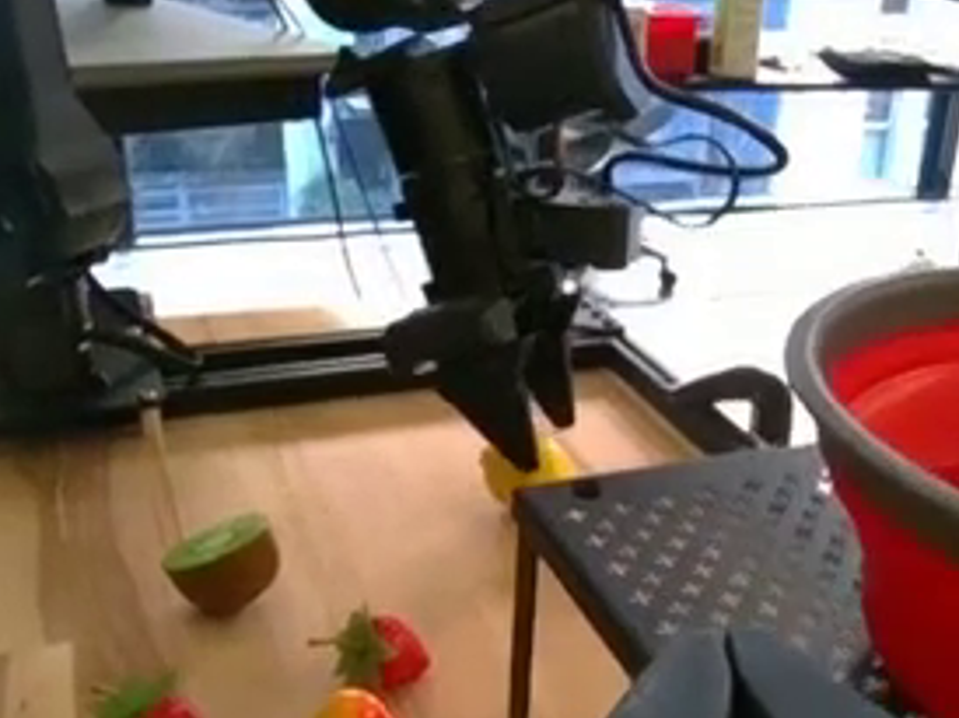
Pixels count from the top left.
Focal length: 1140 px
Estimate the distance from the camera to the halved kiwi seen at (225,562).
About 0.508 metres from the camera.

Grasp planning: width of the halved kiwi seen at (225,562)?
Looks like 0.044 metres.

